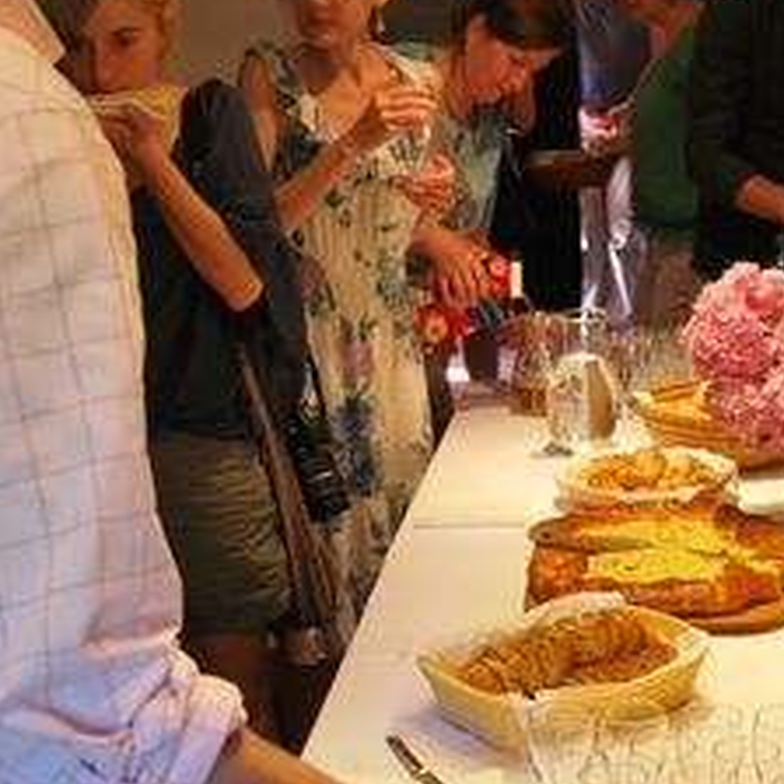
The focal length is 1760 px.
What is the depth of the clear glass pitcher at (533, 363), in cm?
317.0
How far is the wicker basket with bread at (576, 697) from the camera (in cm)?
172.9
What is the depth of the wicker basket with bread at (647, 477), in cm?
242.6
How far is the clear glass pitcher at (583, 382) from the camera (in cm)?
284.0
